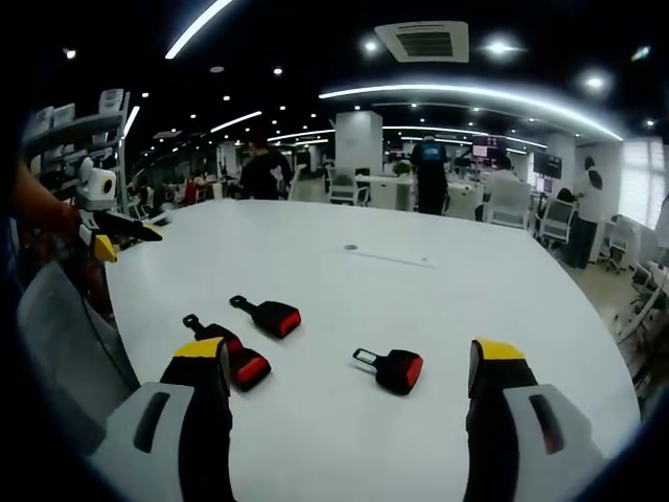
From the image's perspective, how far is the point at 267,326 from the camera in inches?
12.36

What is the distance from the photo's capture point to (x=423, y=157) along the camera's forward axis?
2.320 metres

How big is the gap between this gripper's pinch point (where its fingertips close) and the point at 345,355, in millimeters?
183

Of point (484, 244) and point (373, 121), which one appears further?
point (373, 121)

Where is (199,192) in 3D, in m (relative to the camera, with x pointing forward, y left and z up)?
(4.412, 3.394, 1.313)

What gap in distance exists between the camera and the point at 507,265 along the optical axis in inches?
21.15

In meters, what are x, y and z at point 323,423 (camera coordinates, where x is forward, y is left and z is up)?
(0.184, 0.019, -0.190)

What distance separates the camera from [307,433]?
0.557ft

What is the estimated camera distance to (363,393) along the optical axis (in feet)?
0.731

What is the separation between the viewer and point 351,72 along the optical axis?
3112 millimetres

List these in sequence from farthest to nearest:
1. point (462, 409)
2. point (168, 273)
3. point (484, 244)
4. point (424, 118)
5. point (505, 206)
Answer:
point (424, 118), point (505, 206), point (484, 244), point (168, 273), point (462, 409)

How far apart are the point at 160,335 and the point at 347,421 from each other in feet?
1.132

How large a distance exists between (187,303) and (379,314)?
39.4 centimetres

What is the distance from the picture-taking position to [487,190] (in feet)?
6.321

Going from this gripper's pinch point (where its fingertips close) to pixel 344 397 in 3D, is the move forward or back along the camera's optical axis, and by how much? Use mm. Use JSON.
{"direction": "forward", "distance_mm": 92}

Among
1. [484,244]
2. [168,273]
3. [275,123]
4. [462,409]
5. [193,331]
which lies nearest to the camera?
[462,409]

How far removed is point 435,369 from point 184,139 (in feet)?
23.090

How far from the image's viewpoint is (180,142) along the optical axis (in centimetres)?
447.3

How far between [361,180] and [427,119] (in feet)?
10.304

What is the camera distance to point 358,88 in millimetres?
3490

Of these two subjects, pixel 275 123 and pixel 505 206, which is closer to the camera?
pixel 505 206

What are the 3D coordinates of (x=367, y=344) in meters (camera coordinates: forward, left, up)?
(0.306, -0.040, -0.144)

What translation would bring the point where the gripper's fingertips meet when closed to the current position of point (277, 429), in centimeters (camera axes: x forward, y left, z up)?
(4.6, 7.2, -13.4)

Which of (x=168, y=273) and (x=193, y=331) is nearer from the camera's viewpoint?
(x=193, y=331)

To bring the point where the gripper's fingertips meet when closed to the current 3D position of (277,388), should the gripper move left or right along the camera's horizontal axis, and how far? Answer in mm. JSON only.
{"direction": "left", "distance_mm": 82}

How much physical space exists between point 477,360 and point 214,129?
6956 mm

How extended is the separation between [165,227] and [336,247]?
110.7 cm
